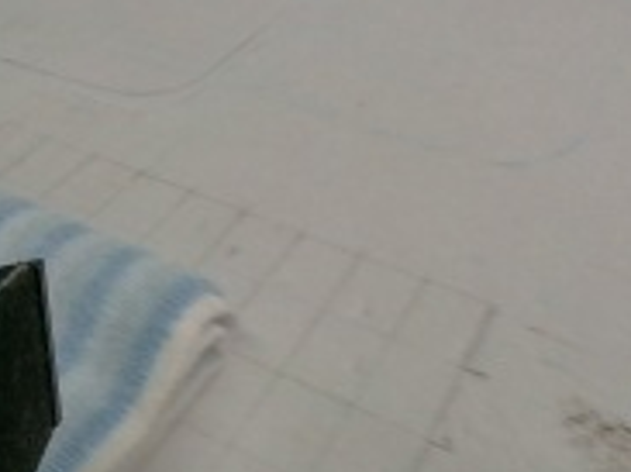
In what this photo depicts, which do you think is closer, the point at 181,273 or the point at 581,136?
the point at 181,273

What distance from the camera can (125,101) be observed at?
271mm

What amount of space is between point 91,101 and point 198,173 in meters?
0.060

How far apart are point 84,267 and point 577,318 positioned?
135 millimetres

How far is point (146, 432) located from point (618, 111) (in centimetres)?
20.3

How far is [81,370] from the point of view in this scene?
0.595 ft

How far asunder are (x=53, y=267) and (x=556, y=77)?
19.9 cm

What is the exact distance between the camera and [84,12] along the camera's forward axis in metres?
0.323

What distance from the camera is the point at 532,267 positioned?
0.216 metres

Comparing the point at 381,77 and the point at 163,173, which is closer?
the point at 163,173

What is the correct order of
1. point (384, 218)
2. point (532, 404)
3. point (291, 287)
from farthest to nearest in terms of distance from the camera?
point (384, 218) → point (291, 287) → point (532, 404)

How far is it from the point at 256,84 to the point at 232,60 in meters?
0.020

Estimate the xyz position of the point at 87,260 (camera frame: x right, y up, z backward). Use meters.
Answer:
(-0.065, -0.007, -0.210)

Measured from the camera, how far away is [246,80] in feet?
0.932

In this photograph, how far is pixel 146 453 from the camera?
6.51 inches

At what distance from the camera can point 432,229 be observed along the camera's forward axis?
226 mm

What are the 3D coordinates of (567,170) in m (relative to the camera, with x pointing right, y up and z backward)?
(0.081, 0.021, -0.250)

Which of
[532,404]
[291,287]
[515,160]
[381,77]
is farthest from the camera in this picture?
[381,77]

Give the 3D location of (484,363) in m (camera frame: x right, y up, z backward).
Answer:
(0.042, -0.032, -0.189)

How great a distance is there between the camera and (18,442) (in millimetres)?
90

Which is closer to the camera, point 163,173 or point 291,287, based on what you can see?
point 291,287

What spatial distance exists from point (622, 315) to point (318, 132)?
0.114 metres

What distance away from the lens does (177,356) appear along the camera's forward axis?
0.186 metres
